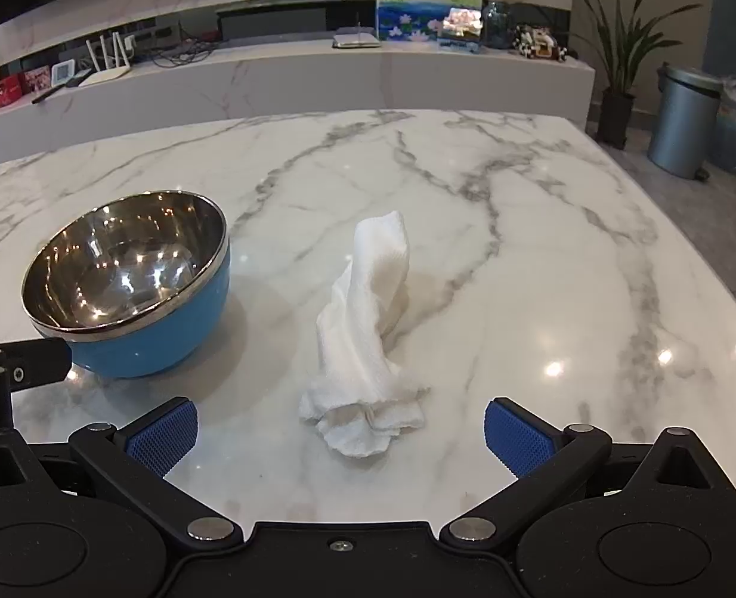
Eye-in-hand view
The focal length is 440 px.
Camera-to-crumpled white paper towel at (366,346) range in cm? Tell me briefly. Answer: Maybe 23.9cm.
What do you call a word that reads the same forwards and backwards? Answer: A word that reads the same in both directions is called a palindrome.
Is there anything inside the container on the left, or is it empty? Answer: It's empty
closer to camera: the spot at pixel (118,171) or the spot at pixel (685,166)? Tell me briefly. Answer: Should be the spot at pixel (118,171).
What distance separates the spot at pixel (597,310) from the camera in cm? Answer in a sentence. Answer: I'd estimate 29.5cm.
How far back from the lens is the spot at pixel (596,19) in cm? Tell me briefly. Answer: About 131.8cm from the camera.
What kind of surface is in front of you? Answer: White marble-patterned tabletop with grey veins
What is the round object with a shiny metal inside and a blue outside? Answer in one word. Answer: Bowl
